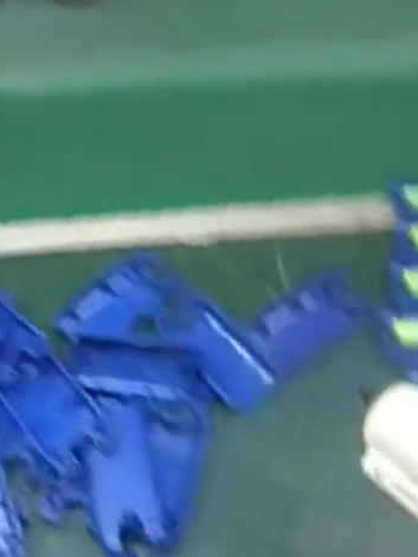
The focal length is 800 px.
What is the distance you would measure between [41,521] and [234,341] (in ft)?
0.607

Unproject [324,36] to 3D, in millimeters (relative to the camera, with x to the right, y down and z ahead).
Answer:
(127, -270, 906)

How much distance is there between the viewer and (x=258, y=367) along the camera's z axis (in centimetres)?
57.0

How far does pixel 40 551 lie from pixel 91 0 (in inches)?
24.28

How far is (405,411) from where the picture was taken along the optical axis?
0.412m

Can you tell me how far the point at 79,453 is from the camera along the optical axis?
50.0 centimetres

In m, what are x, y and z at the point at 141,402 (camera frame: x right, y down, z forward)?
(-0.047, 0.084, 0.547)

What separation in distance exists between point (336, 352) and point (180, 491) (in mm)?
150

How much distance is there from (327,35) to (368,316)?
425 millimetres

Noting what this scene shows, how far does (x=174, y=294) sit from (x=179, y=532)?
179 millimetres

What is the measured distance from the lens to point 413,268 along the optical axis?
62.8cm

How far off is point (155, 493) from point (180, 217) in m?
0.221

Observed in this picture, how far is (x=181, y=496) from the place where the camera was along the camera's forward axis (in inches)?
20.36

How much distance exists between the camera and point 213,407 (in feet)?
1.795

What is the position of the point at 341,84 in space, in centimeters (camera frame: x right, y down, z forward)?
(14.9, -22.2, 93.3)

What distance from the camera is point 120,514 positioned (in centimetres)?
47.8

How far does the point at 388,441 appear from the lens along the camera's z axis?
40.9cm

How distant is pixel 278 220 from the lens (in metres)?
0.645
